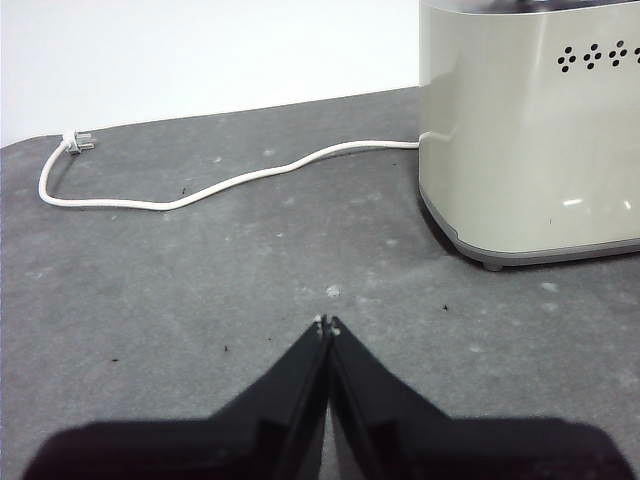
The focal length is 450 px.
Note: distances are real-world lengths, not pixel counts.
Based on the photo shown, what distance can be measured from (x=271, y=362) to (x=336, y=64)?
55.9cm

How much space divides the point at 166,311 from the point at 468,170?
9.07 inches

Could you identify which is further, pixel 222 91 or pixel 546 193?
pixel 222 91

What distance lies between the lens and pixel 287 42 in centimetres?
68.3

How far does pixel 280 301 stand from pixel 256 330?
0.100 feet

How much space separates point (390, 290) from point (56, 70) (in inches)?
24.45

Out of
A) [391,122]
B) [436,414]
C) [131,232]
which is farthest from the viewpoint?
[391,122]

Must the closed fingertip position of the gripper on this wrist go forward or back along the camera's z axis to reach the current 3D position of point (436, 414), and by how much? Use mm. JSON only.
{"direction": "back", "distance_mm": 53}

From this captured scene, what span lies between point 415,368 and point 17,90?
711 millimetres

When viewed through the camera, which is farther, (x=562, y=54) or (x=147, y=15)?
(x=147, y=15)

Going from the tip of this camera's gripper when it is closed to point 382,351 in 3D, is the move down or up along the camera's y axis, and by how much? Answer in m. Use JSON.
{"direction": "down", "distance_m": 0.040}

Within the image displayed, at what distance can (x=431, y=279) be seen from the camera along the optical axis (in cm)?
32.3

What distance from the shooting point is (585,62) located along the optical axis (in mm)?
233

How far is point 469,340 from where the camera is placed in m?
0.273

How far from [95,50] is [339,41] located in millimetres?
353

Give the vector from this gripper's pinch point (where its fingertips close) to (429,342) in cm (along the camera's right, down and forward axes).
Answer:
(6.2, 3.5, 14.2)

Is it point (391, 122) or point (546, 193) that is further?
point (391, 122)

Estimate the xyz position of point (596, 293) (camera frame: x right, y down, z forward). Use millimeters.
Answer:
(173, 34, 294)

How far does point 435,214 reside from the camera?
1.154ft

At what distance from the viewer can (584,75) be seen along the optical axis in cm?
23.6

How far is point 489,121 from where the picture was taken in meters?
0.262

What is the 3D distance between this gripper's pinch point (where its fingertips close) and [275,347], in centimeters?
16.2

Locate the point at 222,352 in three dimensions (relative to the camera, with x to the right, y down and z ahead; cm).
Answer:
(-6.6, 7.1, 28.8)

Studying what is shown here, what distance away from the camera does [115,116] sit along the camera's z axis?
70.6 cm

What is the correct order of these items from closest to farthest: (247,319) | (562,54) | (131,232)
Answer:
1. (562,54)
2. (247,319)
3. (131,232)

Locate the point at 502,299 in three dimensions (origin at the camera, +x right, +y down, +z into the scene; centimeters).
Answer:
(11.5, 3.9, 29.9)

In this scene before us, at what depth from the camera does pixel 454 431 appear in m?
0.056
